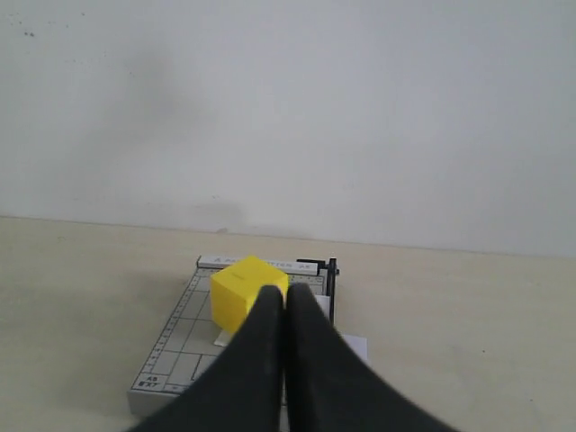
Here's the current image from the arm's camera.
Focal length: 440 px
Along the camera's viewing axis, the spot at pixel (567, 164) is 62.7 cm out.
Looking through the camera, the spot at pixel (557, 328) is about 54.3 cm away.
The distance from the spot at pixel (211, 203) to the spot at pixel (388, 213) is 28.7 cm.
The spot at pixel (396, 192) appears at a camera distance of 68.2 cm.
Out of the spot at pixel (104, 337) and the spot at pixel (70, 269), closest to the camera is the spot at pixel (104, 337).
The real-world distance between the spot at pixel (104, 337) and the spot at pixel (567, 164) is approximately 65.1 cm.
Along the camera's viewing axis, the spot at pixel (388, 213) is 69.9 cm out.
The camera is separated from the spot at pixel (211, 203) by 73.7 cm.
